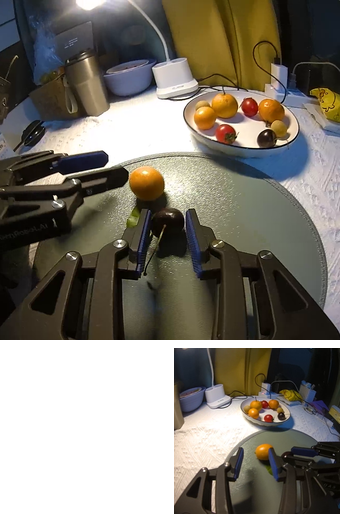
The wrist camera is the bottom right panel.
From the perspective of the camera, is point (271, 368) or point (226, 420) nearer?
point (226, 420)

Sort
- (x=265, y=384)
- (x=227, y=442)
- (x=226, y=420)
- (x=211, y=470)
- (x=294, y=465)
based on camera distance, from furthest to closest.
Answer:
(x=265, y=384)
(x=226, y=420)
(x=227, y=442)
(x=294, y=465)
(x=211, y=470)

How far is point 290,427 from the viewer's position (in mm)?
244

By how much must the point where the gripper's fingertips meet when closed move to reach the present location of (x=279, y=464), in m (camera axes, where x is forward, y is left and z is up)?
(-0.053, -0.028, -0.002)

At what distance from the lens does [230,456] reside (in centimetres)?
14.8

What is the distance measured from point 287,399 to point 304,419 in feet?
0.485

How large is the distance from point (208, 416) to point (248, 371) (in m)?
0.279

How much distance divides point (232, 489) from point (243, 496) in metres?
0.022

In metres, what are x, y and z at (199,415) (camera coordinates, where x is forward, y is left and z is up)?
(0.230, 0.215, 0.058)

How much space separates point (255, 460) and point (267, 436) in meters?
0.072

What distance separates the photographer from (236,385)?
0.336 metres

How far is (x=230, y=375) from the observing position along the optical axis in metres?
0.277

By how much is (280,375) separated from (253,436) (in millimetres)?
488

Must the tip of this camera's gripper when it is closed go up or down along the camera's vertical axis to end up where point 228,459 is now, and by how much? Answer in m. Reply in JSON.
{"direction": "down", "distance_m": 0.023}

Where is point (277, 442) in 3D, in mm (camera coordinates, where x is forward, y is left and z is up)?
(192, -52, -28)

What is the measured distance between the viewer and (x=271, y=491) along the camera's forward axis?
107 mm

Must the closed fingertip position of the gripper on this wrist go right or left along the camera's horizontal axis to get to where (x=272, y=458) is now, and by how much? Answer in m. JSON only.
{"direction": "right", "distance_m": 0.022}

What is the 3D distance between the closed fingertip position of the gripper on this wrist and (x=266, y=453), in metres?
0.022

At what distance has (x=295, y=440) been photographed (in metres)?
0.203

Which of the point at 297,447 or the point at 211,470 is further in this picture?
the point at 297,447

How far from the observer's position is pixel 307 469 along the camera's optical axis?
0.064m

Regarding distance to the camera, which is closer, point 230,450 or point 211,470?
point 211,470

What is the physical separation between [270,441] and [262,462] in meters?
0.061

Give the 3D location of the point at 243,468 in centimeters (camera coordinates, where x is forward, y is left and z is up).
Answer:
(13.5, 2.5, -7.0)

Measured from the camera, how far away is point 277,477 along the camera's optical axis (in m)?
0.064

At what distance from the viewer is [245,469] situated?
13.4 centimetres

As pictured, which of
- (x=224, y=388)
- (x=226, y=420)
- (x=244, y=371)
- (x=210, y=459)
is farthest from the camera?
(x=224, y=388)
